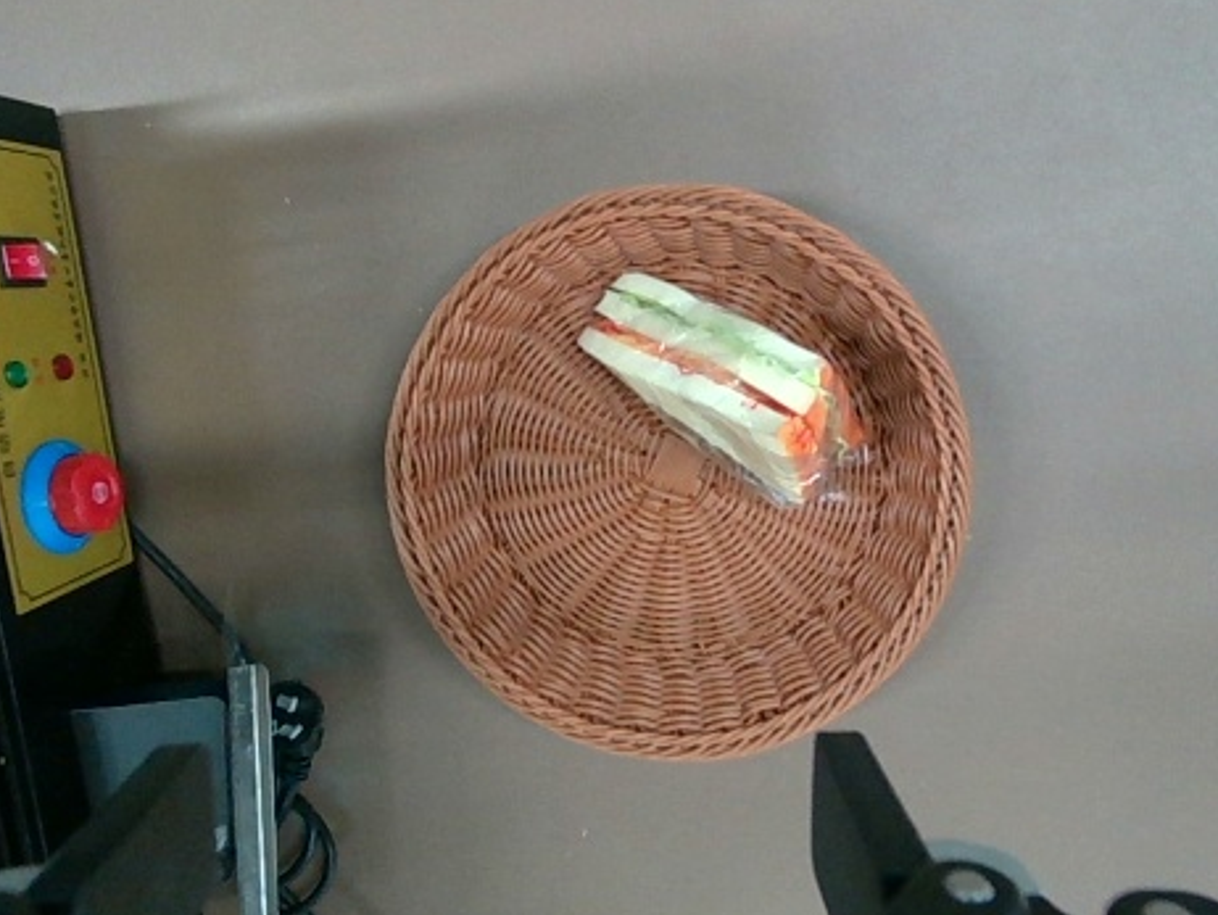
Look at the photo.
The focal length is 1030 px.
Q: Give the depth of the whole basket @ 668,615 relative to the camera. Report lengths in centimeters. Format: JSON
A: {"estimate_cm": 56}
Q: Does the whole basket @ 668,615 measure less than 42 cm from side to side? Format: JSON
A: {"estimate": true}
